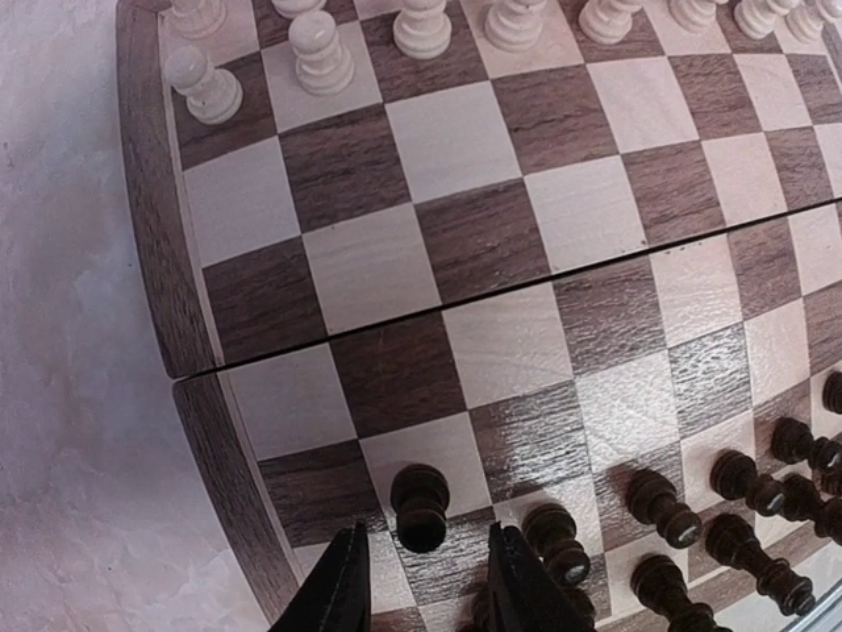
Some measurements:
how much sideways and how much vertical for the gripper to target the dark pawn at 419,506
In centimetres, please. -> Left by 0.2 cm; up by 0.4 cm
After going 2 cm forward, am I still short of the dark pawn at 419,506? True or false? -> False
